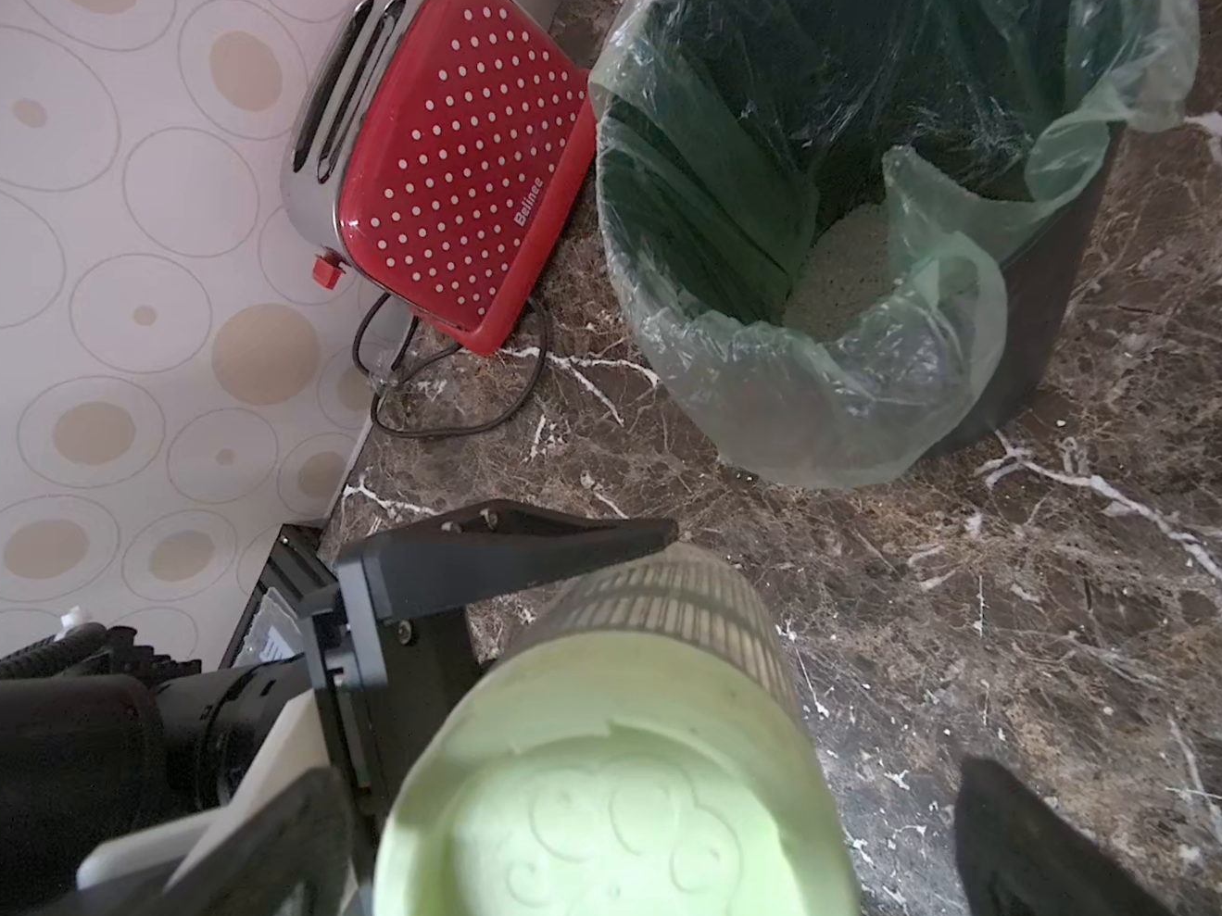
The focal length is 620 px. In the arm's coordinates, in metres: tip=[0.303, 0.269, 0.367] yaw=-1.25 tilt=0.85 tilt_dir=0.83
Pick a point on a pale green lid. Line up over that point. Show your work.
Pale green lid: at (610, 844)
Going straight down, the gripper lands at: (653, 798)
Gap right in the picture ≈ -0.004 m
Gap up in the picture ≈ -0.006 m
Picture right, in the arm's axes = (cos(yaw), sin(yaw)) = (cos(-1.25), sin(-1.25)) = (0.315, -0.949)
Picture up, in the arm's axes = (-sin(yaw), cos(yaw)) = (0.949, 0.315)
Move = gap right * picture right + gap up * picture up = -0.004 * (0.315, -0.949) + (-0.006) * (0.949, 0.315) = (-0.007, 0.002) m
Goal = tip + move = (0.303, 0.269) + (-0.007, 0.002) = (0.296, 0.271) m
Distance to move = sqrt((-0.007)^2 + 0.002^2) = 0.007 m
Lined up to begin with (within 0.02 m)? 0.007 < 0.02, so yes
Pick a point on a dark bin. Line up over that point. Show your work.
Dark bin: at (823, 430)
Going straight down, the gripper lands at: (653, 798)
Gap right in the picture ≈ 0.002 m
Gap up in the picture ≈ 0.084 m
Picture right, in the arm's axes = (cos(yaw), sin(yaw)) = (cos(-1.25), sin(-1.25)) = (0.315, -0.949)
Picture up, in the arm's axes = (-sin(yaw), cos(yaw)) = (0.949, 0.315)
Move = gap right * picture right + gap up * picture up = 0.002 * (0.315, -0.949) + 0.084 * (0.949, 0.315) = (0.080, 0.025) m
Goal = tip + move = (0.303, 0.269) + (0.080, 0.025) = (0.383, 0.294) m
Distance to move = sqrt(0.080^2 + 0.025^2) = 0.084 m
Lined up to begin with (within 0.02 m)? 0.084 >= 0.02, so no
